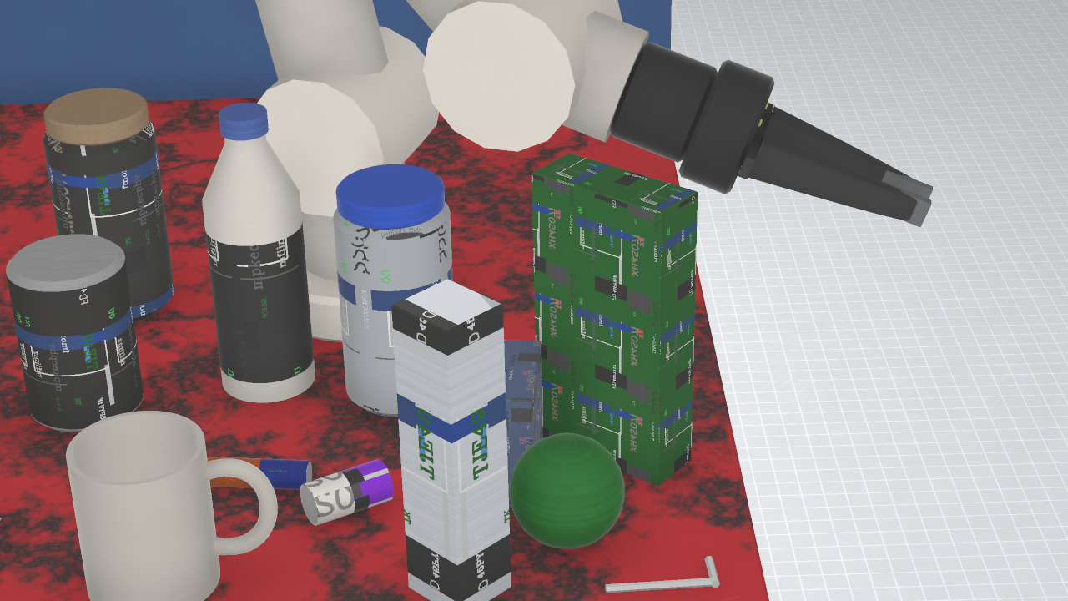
[INFO] the spot at pixel x=630, y=563 / the can at x=75, y=330 distance: 38 centimeters.
[INFO] the jar at x=385, y=267 to the spot at pixel x=476, y=331 dist: 21 centimeters.
[INFO] point-to-point distance the spot at pixel x=700, y=313–the box at x=616, y=310: 24 centimeters.
[INFO] depth of the bottle at x=257, y=265: 122 centimeters.
[INFO] viewer distance to the can at x=75, y=330: 120 centimeters.
